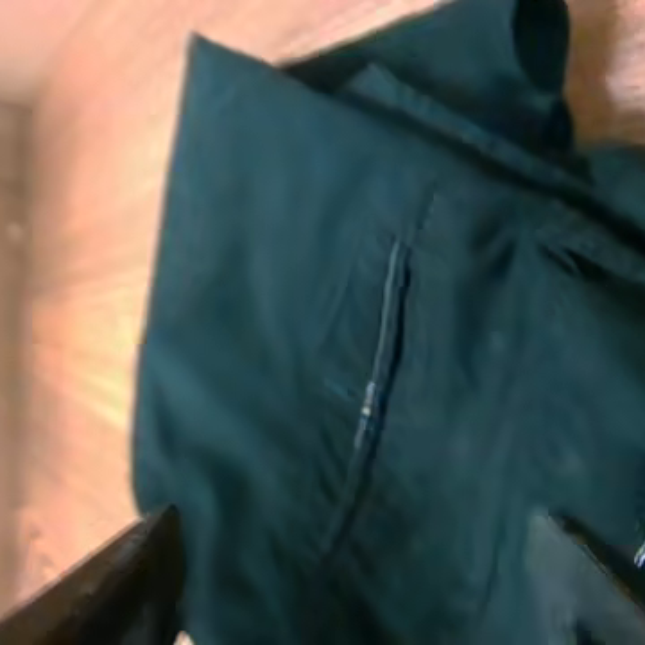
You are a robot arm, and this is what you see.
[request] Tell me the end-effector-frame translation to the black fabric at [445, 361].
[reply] 2.5 cm to the right, 2.6 cm down, 10.6 cm forward
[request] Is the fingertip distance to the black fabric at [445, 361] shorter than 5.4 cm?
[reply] no
